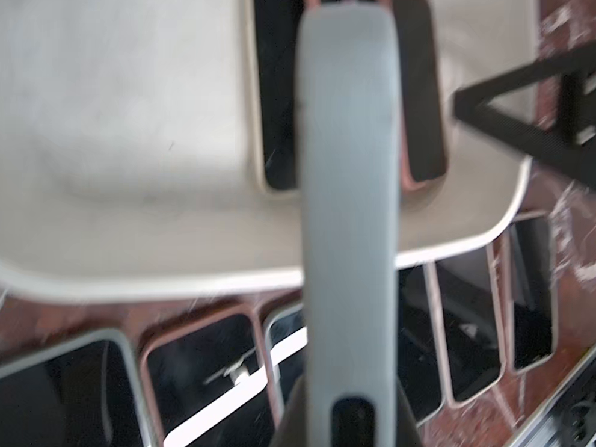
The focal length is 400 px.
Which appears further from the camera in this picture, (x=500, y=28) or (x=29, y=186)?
(x=500, y=28)

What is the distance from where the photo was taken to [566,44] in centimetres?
41.5

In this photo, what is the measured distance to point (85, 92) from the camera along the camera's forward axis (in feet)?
0.799

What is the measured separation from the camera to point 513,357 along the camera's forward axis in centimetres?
42.1

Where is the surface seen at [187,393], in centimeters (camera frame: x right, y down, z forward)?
(-6.7, 9.9, 28.7)

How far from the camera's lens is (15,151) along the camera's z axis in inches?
9.21

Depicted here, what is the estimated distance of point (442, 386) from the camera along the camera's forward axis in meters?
0.379

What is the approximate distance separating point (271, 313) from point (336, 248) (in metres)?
0.261

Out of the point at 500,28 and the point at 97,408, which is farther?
the point at 500,28

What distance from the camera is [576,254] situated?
1.513ft

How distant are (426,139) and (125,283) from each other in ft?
0.768

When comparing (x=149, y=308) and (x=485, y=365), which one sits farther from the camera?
(x=485, y=365)

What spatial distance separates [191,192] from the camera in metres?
0.275

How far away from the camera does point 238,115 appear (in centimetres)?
27.9

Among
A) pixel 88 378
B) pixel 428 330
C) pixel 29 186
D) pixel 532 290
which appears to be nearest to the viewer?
pixel 29 186

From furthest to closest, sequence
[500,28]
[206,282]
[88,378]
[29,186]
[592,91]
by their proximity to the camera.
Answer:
1. [500,28]
2. [88,378]
3. [29,186]
4. [206,282]
5. [592,91]

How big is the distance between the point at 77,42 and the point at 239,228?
13.9cm

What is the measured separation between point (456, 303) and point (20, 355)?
324 mm

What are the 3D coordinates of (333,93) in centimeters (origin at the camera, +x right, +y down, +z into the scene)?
(0.5, -1.5, 4.8)

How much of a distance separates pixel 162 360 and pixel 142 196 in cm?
9.7

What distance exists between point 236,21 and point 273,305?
0.624 ft

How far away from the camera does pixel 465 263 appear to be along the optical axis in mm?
378

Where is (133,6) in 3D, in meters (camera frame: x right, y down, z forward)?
(-0.098, -0.124, 0.246)
